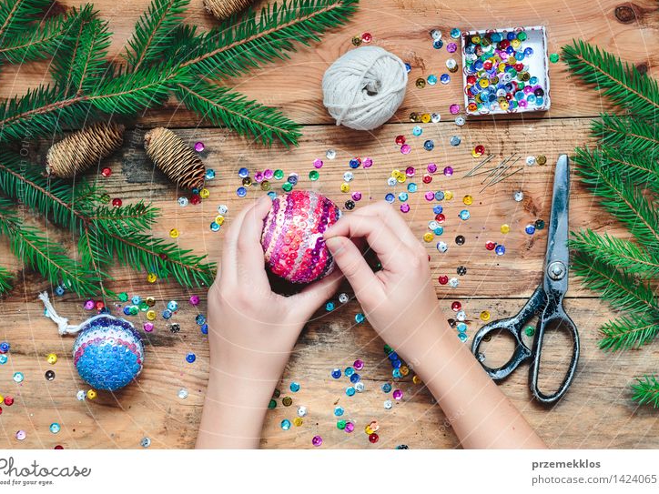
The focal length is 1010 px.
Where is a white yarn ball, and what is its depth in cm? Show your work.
Position in the image: (364, 87)
Edges: (330, 115), (400, 59)
Apparent size = √((400 - 330)² + (115 - 59)²) = 90 px
True size ≈ 7.6 cm
Depth = focal length · true size / apparent size = 1010 · 7.6 / 90 = 85.3 cm
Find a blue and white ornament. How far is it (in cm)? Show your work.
Position in the image: (103, 348)
Edges: (38, 296), (136, 376)
Apparent size = √((136 - 38)² + (376 - 296)²) = 127 px
True size ≈ 10.8 cm
Depth = focal length · true size / apparent size = 1010 · 10.8 / 127 = 85.9 cm
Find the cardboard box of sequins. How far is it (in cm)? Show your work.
Position in the image: (505, 71)
Edges: (463, 85), (547, 56)
Apparent size = √((547 - 463)² + (85 - 56)²) = 89 px
True size ≈ 7.9 cm
Depth = focal length · true size / apparent size = 1010 · 7.9 / 89 = 89.7 cm
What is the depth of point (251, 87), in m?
0.909
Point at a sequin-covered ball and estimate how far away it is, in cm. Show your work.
Position in the image: (299, 236)
Edges: (294, 282), (303, 191)
Apparent size = √((303 - 294)² + (282 - 191)²) = 91 px
True size ≈ 7.6 cm
Depth = focal length · true size / apparent size = 1010 · 7.6 / 91 = 84.4 cm
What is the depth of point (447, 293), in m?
0.909
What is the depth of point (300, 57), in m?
0.909
